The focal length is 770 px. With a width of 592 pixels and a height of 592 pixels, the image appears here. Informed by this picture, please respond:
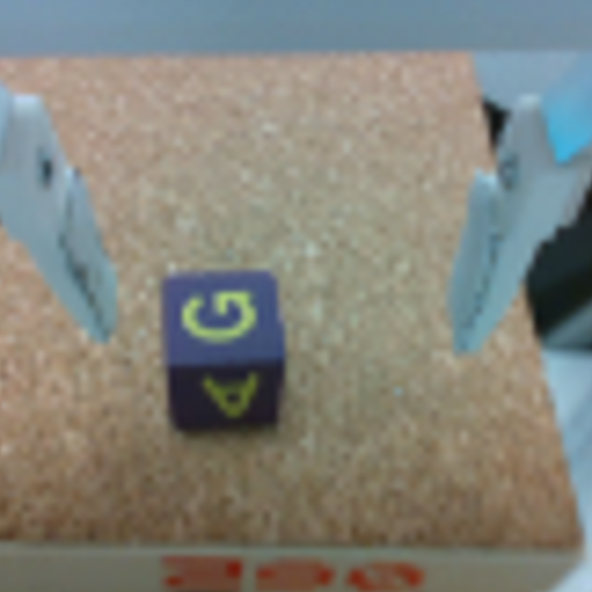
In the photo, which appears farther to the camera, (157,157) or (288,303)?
(157,157)

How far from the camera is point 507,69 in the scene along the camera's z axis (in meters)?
0.84

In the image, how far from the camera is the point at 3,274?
27.2cm

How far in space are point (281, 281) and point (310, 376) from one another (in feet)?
0.14

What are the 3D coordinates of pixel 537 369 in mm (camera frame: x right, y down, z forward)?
(81, 25, 260)

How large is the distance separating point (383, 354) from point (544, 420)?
0.06 metres

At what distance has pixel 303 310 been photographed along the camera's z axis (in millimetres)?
269

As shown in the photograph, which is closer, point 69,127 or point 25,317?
point 25,317

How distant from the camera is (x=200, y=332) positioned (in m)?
0.22

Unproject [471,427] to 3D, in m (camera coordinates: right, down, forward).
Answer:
(0.055, 0.042, 0.243)

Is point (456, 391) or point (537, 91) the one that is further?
point (537, 91)

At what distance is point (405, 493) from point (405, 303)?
0.241ft

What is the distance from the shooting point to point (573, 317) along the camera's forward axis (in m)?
0.85

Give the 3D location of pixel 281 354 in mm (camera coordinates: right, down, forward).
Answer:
(-4, 16, 213)

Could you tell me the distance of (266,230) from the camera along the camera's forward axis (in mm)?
294

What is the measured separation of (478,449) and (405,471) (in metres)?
0.03

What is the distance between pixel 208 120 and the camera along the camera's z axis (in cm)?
33.4

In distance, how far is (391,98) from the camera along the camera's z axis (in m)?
0.35

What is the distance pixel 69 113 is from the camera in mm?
331

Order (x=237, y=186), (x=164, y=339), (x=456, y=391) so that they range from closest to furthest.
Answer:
(x=164, y=339) → (x=456, y=391) → (x=237, y=186)

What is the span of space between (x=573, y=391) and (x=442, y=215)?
1.960 feet

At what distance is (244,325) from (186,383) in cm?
2.3

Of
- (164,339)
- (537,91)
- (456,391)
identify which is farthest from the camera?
(537,91)
